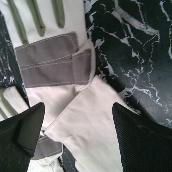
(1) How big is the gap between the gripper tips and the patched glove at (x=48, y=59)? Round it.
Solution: roughly 11 cm
